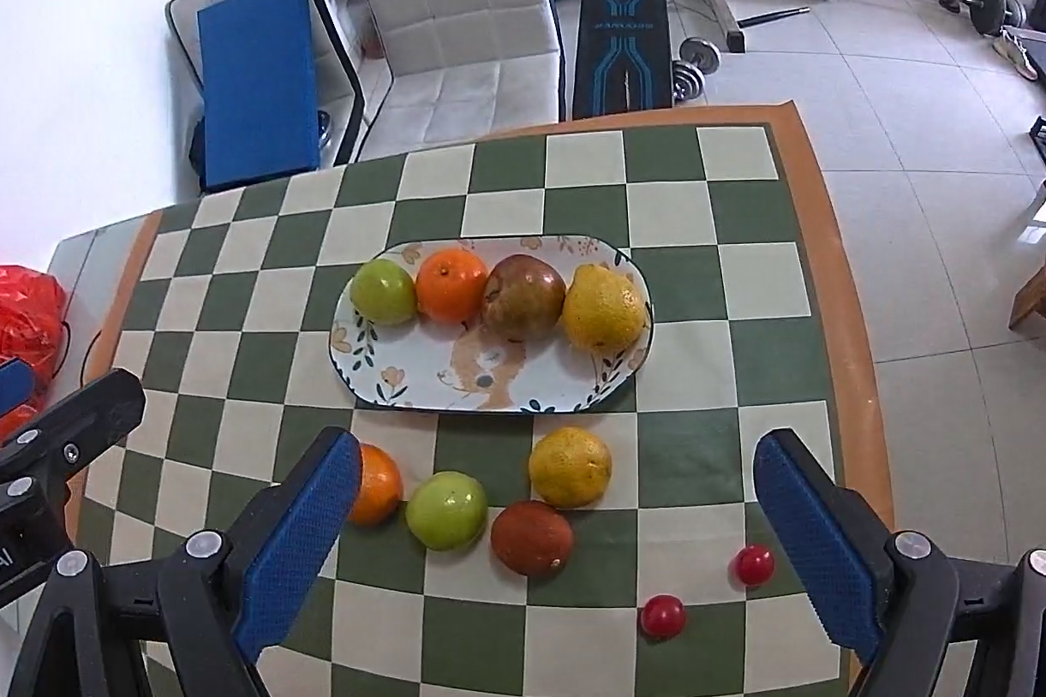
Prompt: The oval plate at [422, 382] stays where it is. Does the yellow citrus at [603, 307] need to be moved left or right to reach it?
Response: left

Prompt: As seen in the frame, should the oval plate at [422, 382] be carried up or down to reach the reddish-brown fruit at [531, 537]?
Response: down

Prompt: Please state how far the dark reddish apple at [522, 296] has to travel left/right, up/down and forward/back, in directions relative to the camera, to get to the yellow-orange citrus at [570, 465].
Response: right 3.5 cm; down 11.2 cm; back 5.0 cm

